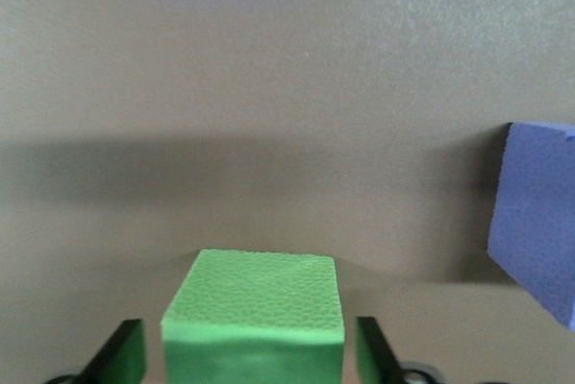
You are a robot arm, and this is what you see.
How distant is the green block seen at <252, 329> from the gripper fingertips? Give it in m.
0.041 metres
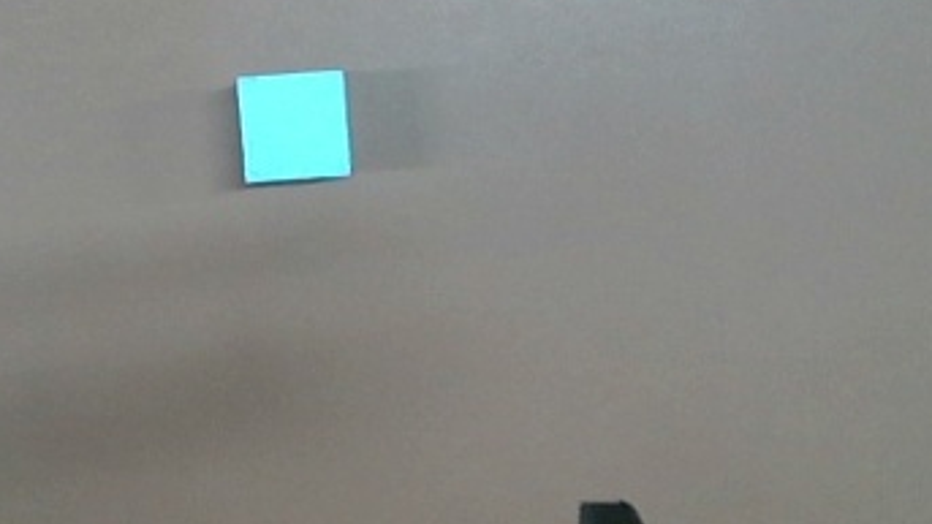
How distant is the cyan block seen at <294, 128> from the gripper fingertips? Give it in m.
0.422 metres
